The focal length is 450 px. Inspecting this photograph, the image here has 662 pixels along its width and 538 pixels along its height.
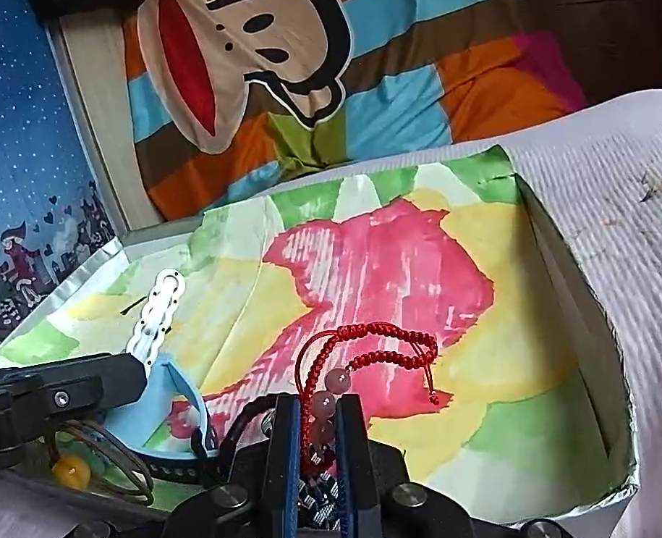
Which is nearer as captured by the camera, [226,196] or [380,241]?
[380,241]

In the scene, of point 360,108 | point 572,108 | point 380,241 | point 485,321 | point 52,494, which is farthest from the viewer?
point 360,108

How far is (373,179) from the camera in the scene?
31.6 centimetres

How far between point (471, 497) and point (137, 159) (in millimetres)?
1409

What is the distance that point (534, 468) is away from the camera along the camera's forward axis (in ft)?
0.428

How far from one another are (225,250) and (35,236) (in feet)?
2.604

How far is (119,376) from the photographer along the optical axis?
14.2cm

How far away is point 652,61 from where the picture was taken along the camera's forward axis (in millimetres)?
1066

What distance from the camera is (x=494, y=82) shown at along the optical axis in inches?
41.08

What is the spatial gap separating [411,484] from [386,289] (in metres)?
0.178

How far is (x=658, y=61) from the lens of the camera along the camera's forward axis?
1.058 metres

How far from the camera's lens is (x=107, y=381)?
137mm

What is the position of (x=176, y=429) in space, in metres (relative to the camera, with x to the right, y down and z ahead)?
(-0.072, 0.075, 0.191)

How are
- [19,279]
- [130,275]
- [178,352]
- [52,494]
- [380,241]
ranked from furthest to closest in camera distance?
[19,279]
[130,275]
[380,241]
[178,352]
[52,494]

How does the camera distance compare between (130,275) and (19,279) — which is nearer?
(130,275)

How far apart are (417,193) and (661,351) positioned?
0.192 m

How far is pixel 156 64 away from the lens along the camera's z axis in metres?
1.235

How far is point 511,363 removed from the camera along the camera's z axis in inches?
7.02

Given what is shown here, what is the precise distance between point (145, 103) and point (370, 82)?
0.702 m

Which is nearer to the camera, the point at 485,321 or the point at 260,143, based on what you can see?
the point at 485,321

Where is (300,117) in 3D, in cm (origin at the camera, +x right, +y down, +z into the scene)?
(-8.4, -43.7, 123.3)

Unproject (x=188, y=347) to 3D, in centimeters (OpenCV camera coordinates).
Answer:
(-8.5, 4.7, 25.3)

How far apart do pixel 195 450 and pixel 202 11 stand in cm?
143.8
